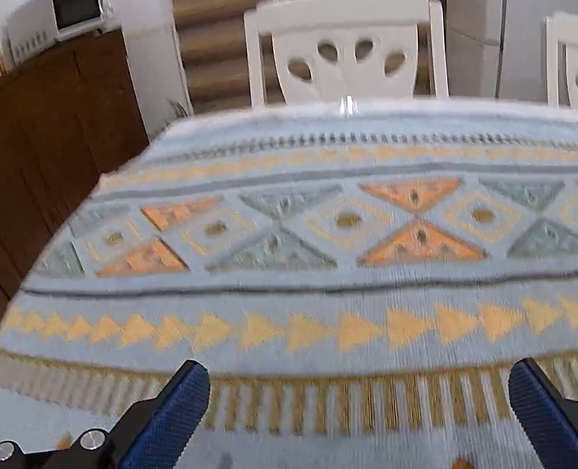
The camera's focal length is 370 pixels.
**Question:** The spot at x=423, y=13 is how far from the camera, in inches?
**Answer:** ~22.0 in

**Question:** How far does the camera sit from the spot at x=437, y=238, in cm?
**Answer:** ~23.3 cm

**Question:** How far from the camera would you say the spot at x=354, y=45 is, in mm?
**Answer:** ~607 mm

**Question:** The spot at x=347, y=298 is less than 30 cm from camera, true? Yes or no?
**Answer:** yes

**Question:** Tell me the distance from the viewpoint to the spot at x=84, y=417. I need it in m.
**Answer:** ~0.165 m

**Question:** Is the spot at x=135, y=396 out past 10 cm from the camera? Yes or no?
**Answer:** yes

